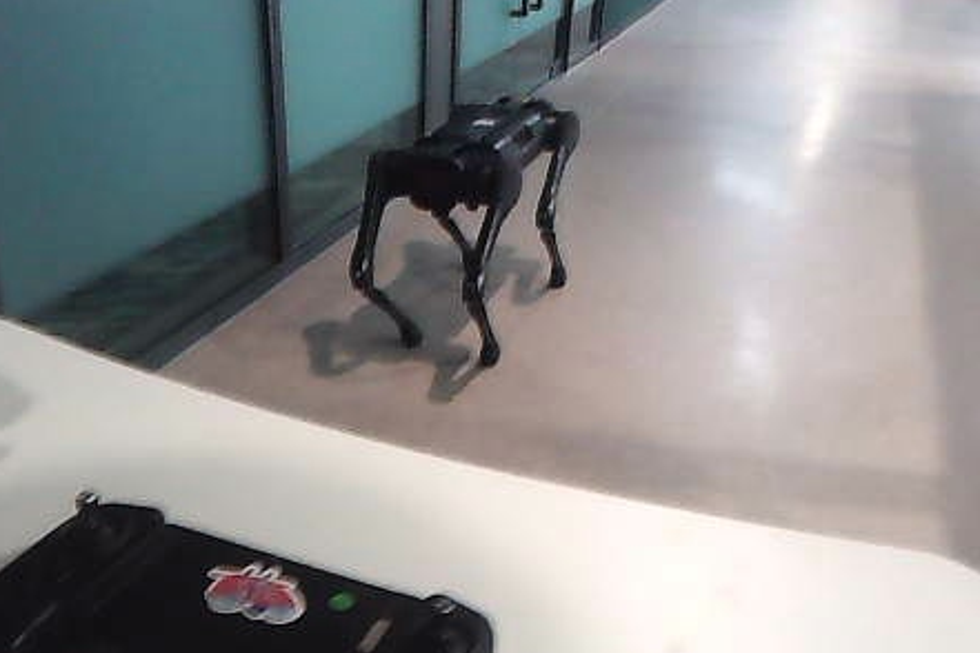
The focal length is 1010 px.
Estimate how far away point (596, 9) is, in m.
5.06
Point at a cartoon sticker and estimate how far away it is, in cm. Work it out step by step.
Location: (254, 591)
Opposite edges: (212, 583), (302, 600)
Apparent span = sqrt((302 - 212)^2 + (600 - 583)^2) = 92 px
True span ≈ 4.2 cm
Distance from the camera = focal length * true span / apparent span = 1010 * 4.2 / 92 = 46.1 cm
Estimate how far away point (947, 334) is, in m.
2.45
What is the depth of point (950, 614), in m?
0.50
